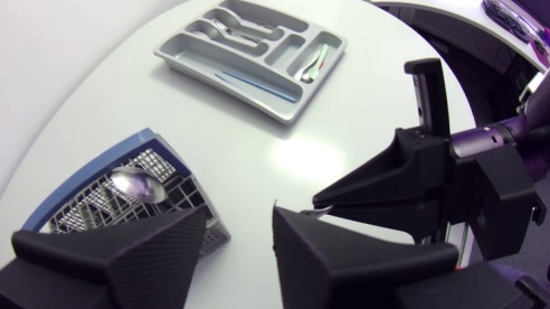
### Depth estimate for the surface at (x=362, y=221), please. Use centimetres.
Approximately 16.0 cm.

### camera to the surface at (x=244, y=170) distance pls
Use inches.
Roughly 16.3 in from the viewpoint.

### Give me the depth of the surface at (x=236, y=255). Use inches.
It's roughly 13.7 in from the lens.

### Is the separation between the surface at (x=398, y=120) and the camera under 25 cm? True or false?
false

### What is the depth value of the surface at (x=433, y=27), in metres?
I'd estimate 1.608 m.

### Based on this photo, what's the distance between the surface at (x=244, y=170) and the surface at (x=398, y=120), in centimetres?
Close to 31.8 cm.

